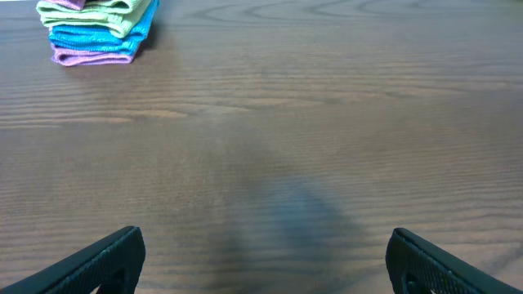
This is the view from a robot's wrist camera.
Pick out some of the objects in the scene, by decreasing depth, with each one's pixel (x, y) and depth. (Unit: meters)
folded cloth: [63, 56]; 0.348 m
folded cloth: [97, 38]; 0.332 m
folded cloth: [119, 25]; 0.327 m

